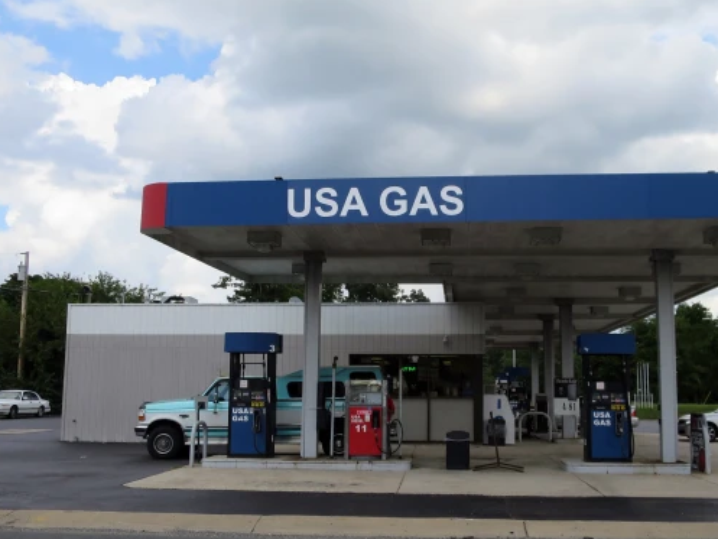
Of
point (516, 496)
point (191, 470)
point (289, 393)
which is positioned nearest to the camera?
point (516, 496)

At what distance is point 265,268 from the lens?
20.0 meters

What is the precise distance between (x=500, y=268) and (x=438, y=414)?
213 inches

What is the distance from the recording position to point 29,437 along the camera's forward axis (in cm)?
2655

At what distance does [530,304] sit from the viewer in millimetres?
26205

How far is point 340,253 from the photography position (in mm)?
17704

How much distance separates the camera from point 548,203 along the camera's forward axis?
43.6 ft

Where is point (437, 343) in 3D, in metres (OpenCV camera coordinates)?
(2.28, 2.14, 22.74)

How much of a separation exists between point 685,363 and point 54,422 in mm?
52079

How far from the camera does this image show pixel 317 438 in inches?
642

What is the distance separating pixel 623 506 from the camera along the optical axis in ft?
36.8

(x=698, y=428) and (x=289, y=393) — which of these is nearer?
(x=698, y=428)

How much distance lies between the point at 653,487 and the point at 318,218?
290 inches

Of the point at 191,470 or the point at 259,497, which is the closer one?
the point at 259,497

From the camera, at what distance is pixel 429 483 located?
1350 centimetres

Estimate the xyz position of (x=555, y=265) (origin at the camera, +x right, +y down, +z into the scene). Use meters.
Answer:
(4.74, -0.10, 18.74)

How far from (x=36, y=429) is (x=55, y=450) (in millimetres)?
11507

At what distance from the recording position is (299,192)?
13988 millimetres

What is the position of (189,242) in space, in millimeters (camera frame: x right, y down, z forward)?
(-3439, -555, 16387)

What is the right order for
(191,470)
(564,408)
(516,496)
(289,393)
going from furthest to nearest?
1. (564,408)
2. (289,393)
3. (191,470)
4. (516,496)

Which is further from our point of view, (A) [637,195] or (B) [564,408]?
(B) [564,408]

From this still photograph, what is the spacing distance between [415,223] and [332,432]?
196 inches

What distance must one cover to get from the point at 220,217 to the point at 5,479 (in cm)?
608
